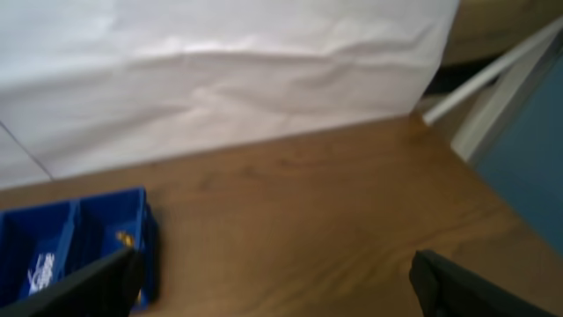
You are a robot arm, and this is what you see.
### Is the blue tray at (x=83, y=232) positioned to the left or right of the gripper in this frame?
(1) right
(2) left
2

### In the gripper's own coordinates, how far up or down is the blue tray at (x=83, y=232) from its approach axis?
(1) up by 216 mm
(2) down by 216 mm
2

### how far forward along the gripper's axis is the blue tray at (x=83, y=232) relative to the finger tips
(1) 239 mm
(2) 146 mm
1

